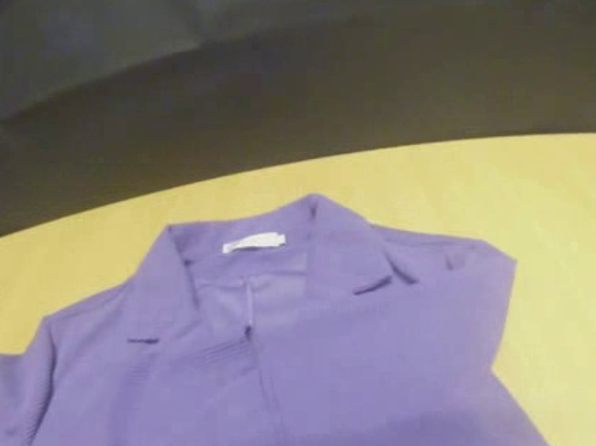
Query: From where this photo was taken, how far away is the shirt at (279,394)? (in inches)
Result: 5.2
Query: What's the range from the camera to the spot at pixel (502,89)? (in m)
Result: 0.249
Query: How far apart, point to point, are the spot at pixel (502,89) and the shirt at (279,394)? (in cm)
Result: 23.7
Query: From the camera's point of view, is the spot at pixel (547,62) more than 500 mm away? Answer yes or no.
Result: no
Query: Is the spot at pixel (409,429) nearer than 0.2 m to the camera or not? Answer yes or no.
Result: yes
